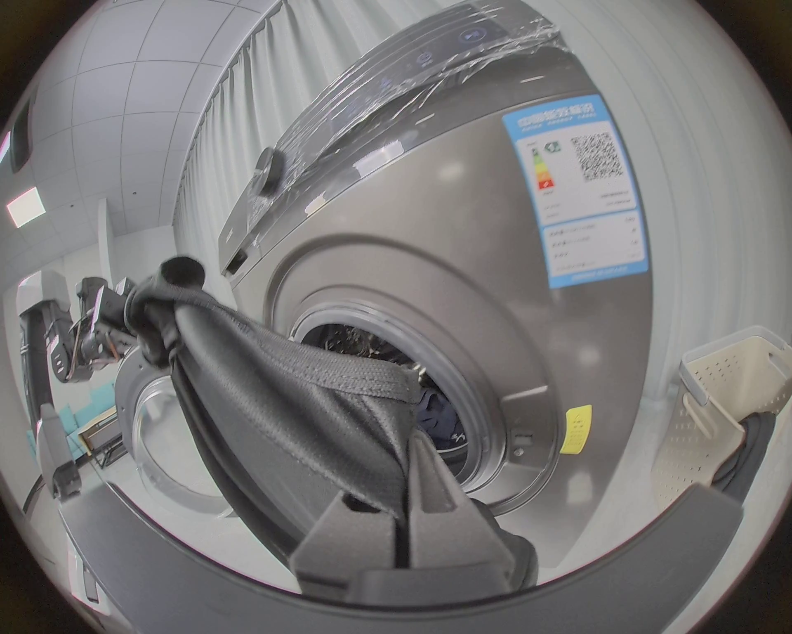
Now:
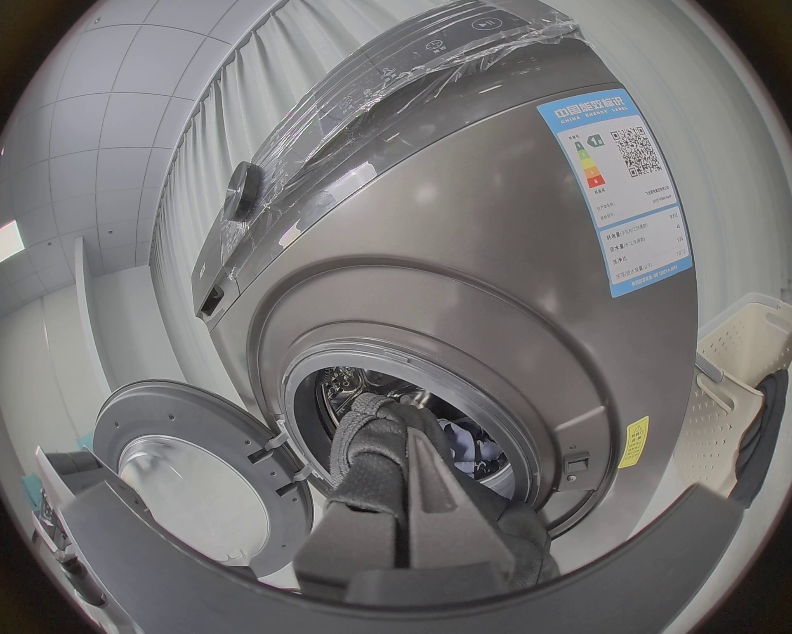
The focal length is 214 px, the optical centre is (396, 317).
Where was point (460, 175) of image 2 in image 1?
[434, 176]
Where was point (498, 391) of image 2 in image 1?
[456, 357]
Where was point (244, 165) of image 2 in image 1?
[270, 150]
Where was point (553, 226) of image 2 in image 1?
[506, 223]
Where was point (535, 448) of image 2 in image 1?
[487, 415]
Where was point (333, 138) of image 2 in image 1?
[340, 138]
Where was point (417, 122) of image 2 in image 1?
[405, 129]
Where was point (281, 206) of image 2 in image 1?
[298, 189]
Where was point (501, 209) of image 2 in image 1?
[463, 206]
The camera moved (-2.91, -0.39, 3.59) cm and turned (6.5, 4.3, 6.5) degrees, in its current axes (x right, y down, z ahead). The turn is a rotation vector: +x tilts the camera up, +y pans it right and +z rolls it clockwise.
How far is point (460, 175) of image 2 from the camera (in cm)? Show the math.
Same point in image 1: (434, 176)
Lens distortion: too large to triangulate
Depth by eye ≈ 10.0 cm
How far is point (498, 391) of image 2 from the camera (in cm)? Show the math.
Same point in image 1: (456, 357)
Lens distortion: too large to triangulate
Depth by eye ≈ 13.7 cm
